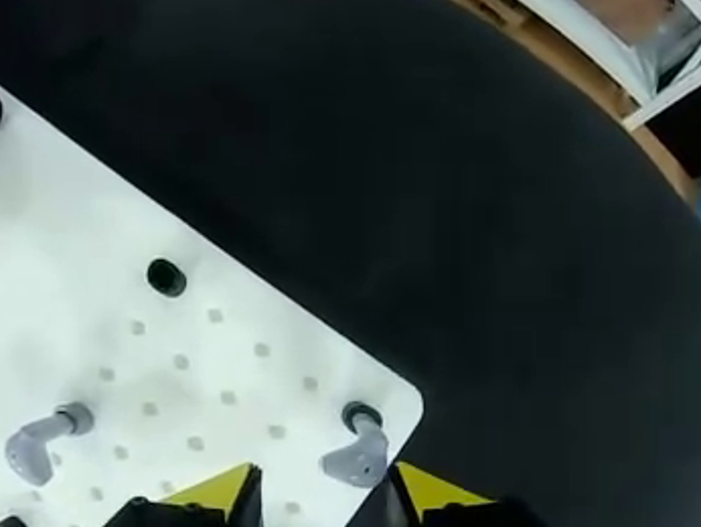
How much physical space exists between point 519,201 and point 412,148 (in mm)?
52

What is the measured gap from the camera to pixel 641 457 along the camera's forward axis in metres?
0.16

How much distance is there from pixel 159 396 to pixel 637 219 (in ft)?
0.78

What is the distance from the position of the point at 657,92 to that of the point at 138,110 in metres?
1.61

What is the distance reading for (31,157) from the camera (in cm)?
13.8

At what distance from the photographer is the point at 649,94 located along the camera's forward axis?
111.3cm

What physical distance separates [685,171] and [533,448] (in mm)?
1728

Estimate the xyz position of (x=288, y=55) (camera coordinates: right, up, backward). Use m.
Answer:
(-0.027, 0.093, -0.174)

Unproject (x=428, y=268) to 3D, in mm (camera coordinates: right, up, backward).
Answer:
(30, -2, -161)

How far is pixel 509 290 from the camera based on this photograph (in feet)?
0.54

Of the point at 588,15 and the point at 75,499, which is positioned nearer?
the point at 75,499

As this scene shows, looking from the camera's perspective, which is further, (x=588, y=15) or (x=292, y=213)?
(x=588, y=15)

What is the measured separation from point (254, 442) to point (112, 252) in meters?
0.08

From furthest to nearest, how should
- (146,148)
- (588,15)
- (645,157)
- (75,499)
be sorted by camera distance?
1. (588,15)
2. (645,157)
3. (146,148)
4. (75,499)

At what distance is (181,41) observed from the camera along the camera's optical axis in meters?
0.17

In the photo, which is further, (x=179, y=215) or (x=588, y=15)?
(x=588, y=15)

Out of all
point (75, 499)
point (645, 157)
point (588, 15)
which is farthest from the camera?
point (588, 15)

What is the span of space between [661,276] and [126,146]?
264mm

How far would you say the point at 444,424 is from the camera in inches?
5.86

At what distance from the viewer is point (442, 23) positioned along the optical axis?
0.20m

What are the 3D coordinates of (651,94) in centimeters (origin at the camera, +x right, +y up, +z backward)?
(101.7, 61.3, -111.6)

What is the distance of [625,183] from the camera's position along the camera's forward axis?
0.640 feet

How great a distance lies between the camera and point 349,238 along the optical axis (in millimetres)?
159
